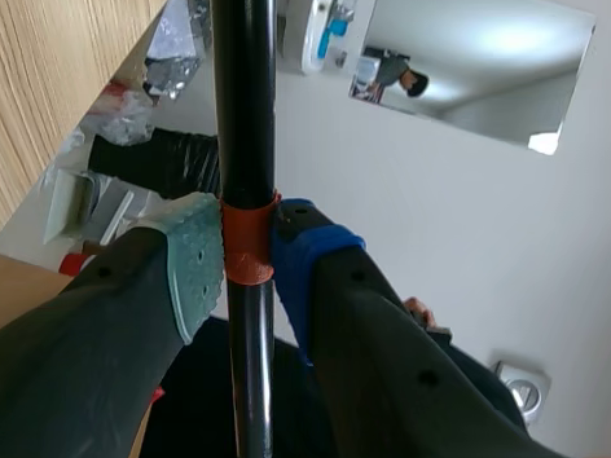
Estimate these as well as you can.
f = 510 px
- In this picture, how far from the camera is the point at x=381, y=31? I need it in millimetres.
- Looks like 2108mm.
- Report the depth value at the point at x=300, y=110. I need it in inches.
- I'd estimate 85.5in.
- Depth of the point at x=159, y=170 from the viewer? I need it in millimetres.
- 1945mm.
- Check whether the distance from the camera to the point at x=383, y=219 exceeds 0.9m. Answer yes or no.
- Yes
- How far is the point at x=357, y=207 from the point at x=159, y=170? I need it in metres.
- I get 0.862m.
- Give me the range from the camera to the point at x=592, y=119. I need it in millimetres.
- The depth is 2115mm.
